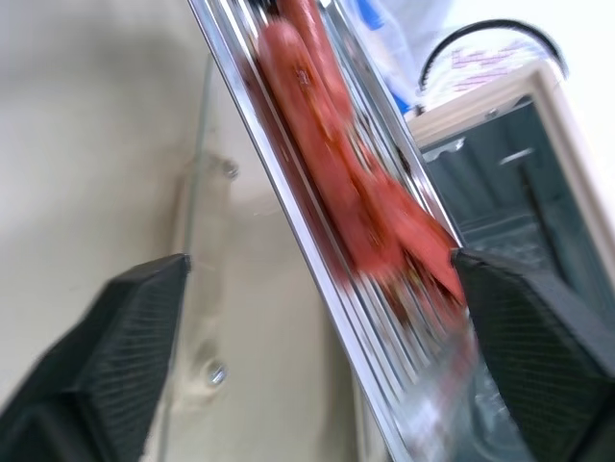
Roughly how much farther back than pixel (83, 322) is pixel (336, 431) in inches? Roughly is fine. Write numbers in words.
Seven inches
Please estimate how far pixel (138, 37) lies from pixel (323, 173). Report lengths in inches. Roughly is fine. Write numbers in words.
Seven inches
Pixel (141, 37) closer than 20 inches to the lens? Answer yes or no.
Yes
Camera-to-pixel (323, 173) range in inches? Roughly is fine. Write numbers in words.
Five inches
Distance, pixel (141, 37) to pixel (137, 375) in inches? Roughly is fine. Write numbers in words.
Nine inches
Which one's further back, pixel (137, 375) or pixel (150, 174)?
Pixel (150, 174)
